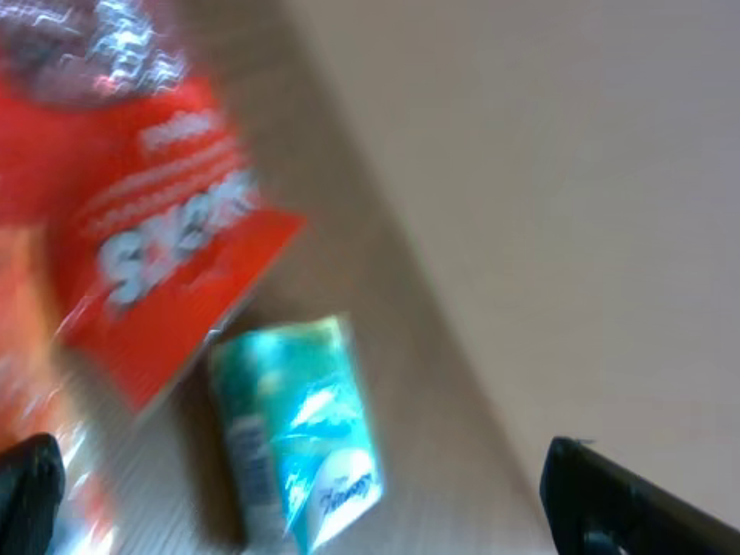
the teal packet at pixel (298, 438) along-axis offset from the jaw tips (cm) = 5.7
